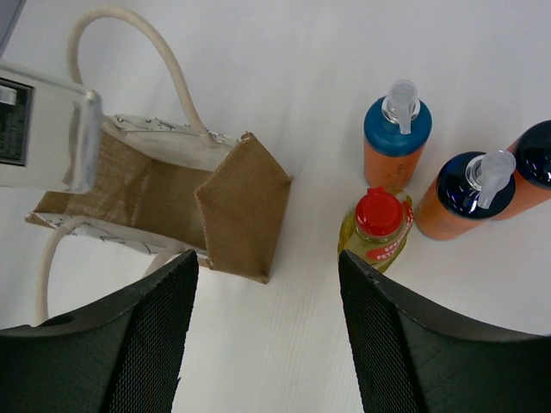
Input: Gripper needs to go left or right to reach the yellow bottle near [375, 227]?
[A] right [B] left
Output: [A] right
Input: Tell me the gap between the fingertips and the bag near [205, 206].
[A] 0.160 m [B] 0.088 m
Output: [A] 0.160 m
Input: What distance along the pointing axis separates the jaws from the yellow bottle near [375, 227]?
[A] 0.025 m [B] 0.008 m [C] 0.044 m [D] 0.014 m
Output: [C] 0.044 m
